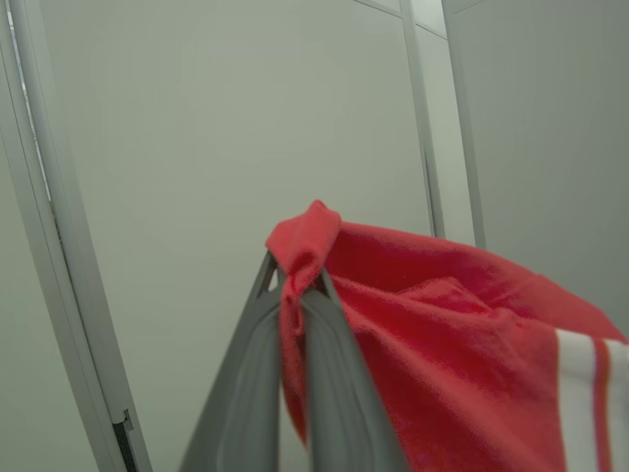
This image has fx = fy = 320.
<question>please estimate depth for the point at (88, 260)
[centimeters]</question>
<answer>42.0 centimeters.</answer>
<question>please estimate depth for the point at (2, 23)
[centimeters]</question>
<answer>33.8 centimeters.</answer>
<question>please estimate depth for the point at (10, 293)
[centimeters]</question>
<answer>35.8 centimeters.</answer>
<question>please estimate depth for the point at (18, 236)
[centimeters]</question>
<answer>36.5 centimeters.</answer>
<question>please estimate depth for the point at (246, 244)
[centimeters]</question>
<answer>59.3 centimeters.</answer>
